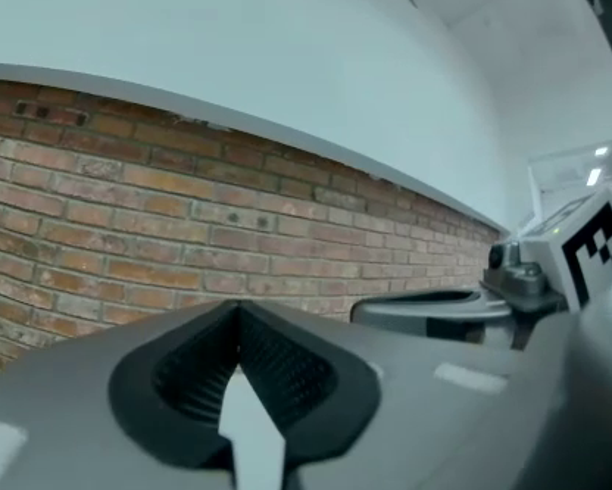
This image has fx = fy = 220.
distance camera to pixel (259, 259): 57cm
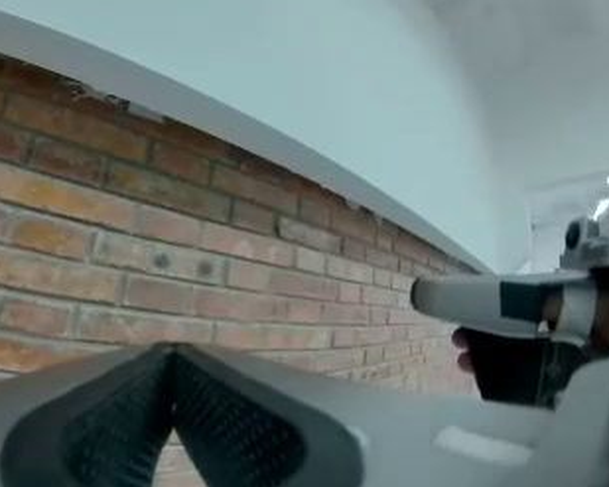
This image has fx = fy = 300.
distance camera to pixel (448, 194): 108cm
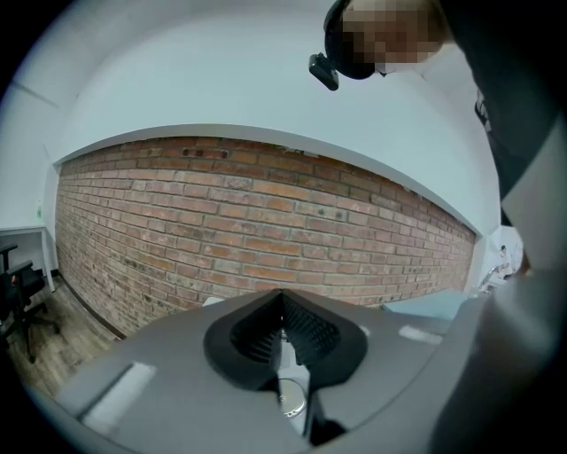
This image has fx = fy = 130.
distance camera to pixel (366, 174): 54cm
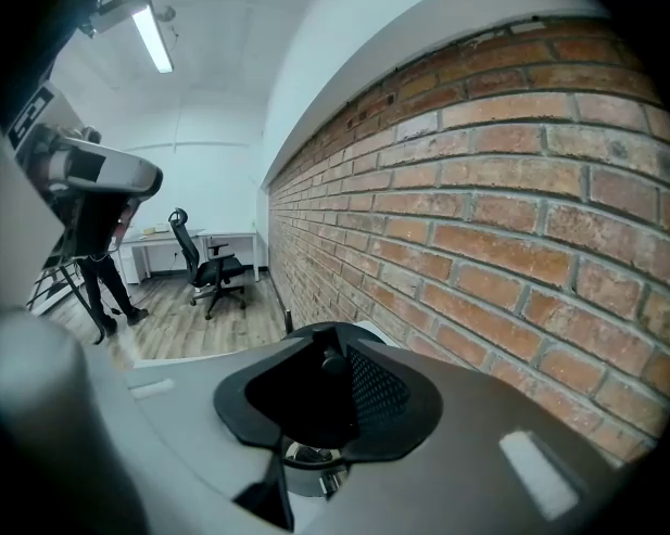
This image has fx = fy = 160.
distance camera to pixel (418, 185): 28cm
